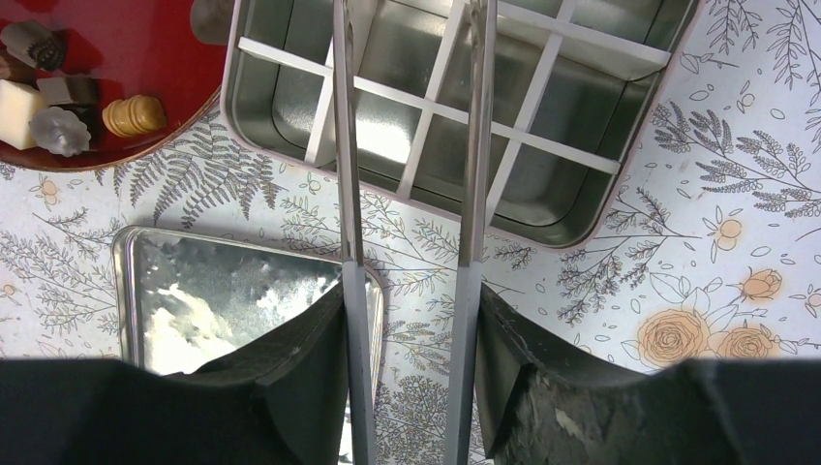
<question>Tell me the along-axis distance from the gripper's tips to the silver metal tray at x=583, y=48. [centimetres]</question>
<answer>About 9.8 centimetres.</answer>
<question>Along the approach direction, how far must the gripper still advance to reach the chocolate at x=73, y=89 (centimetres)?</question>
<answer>About 13.4 centimetres.</answer>
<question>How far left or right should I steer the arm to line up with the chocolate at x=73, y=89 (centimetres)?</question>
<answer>Left 19.4 centimetres.</answer>
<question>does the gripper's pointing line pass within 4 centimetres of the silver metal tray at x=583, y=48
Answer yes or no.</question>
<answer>No.</answer>
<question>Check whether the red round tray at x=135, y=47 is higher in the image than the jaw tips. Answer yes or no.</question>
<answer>Yes.</answer>
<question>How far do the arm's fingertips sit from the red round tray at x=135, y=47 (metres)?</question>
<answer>About 0.228 metres.</answer>
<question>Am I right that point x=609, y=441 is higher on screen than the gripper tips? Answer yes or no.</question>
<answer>No.</answer>
